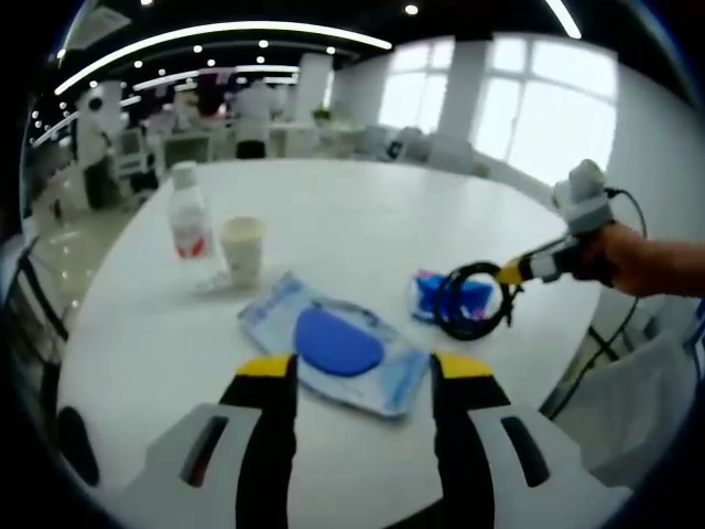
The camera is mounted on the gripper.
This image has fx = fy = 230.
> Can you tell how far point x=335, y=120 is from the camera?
3185 mm
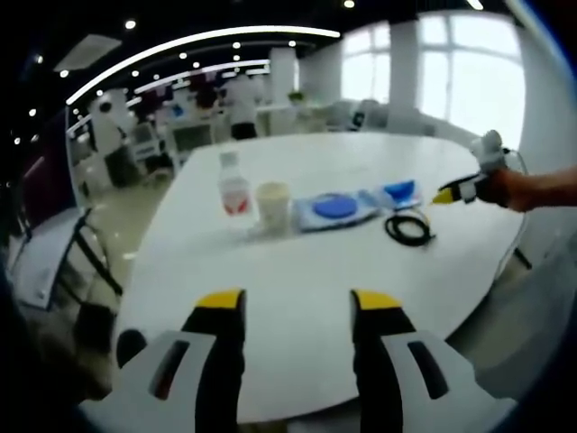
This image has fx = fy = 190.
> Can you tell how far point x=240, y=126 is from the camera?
2501 mm
